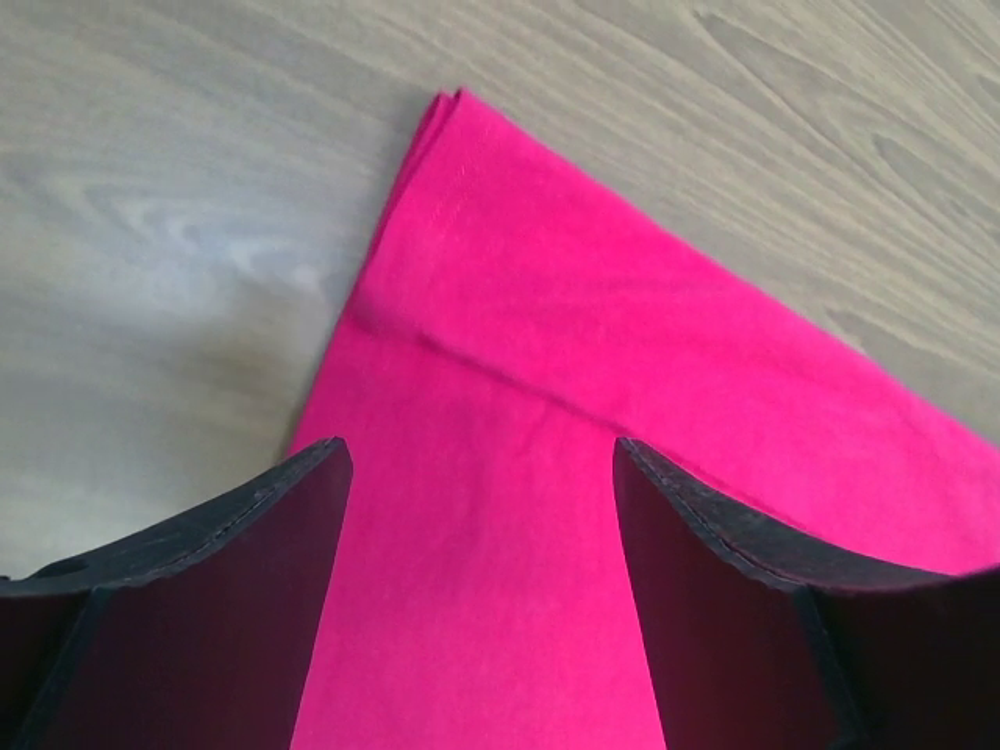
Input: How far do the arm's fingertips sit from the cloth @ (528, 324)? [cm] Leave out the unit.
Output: 9.9
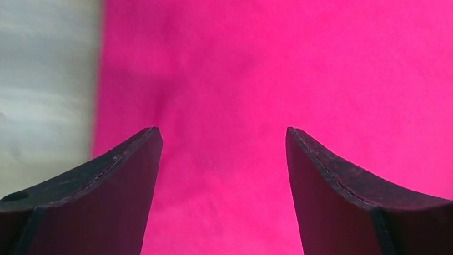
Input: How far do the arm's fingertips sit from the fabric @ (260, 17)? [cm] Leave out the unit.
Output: 10.4
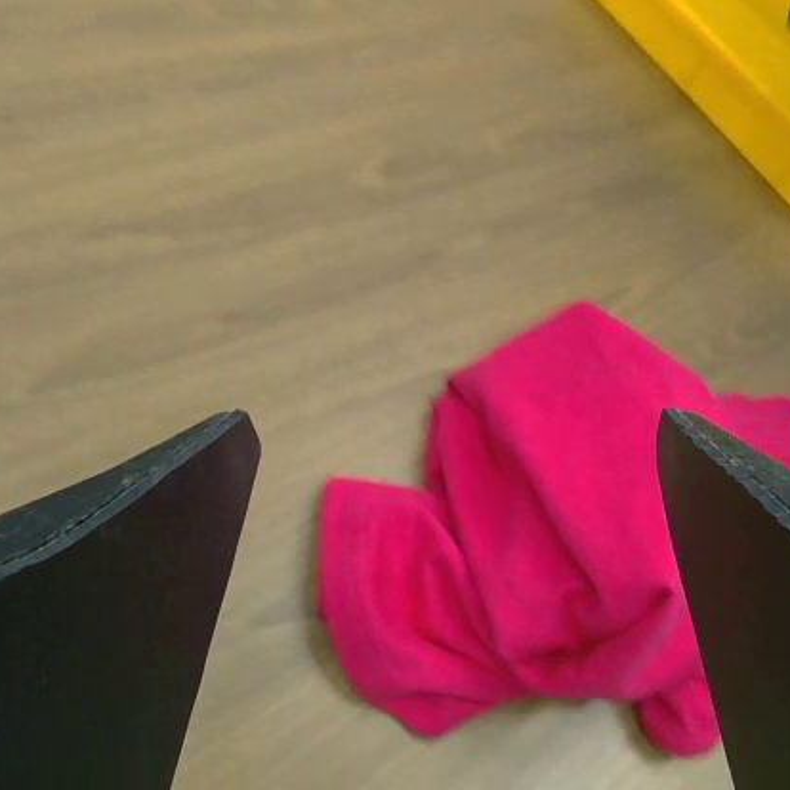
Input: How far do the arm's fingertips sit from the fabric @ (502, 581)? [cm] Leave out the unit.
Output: 18.4
